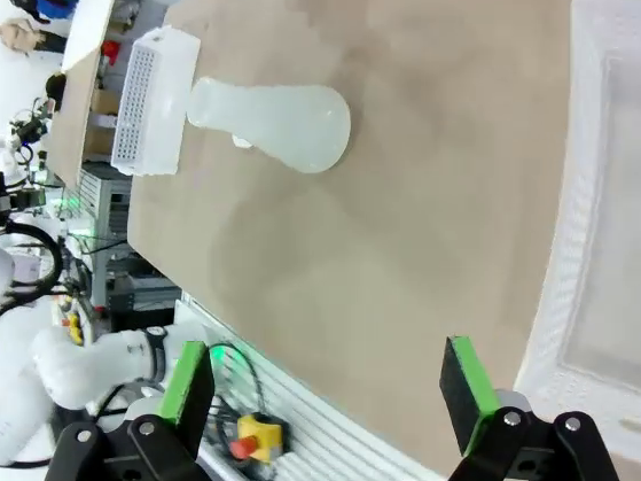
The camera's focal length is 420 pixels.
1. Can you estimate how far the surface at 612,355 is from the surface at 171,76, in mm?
762mm.
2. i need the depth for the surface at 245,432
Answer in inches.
28in.
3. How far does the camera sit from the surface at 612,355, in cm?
26cm.
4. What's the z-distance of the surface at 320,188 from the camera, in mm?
484mm.
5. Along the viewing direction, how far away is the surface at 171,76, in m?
0.69m.
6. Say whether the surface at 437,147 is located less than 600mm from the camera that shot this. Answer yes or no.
Yes.
